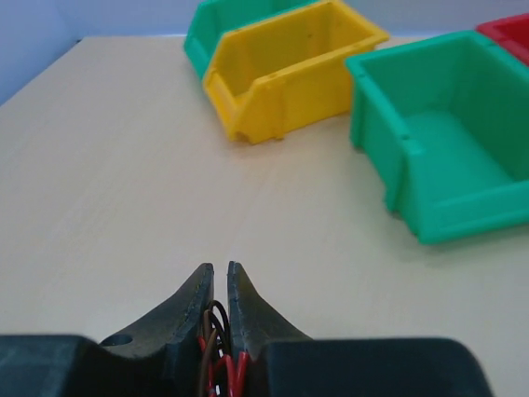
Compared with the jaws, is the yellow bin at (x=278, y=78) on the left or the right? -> Hmm, right.
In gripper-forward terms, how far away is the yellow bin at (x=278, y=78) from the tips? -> The yellow bin at (x=278, y=78) is 0.248 m ahead.
